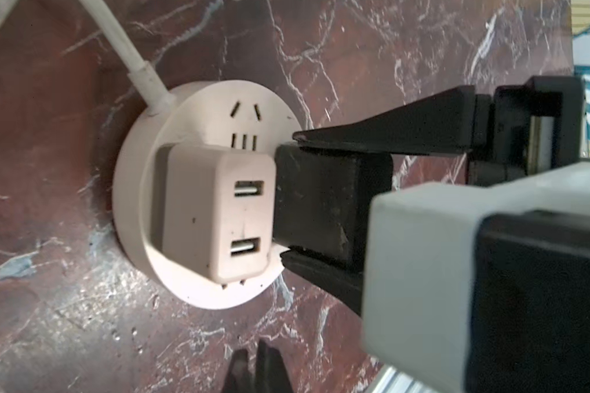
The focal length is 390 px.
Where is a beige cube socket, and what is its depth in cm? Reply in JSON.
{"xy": [218, 213], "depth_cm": 12.1}
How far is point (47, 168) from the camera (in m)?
0.160
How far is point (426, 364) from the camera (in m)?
0.066
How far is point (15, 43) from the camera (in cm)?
15.0
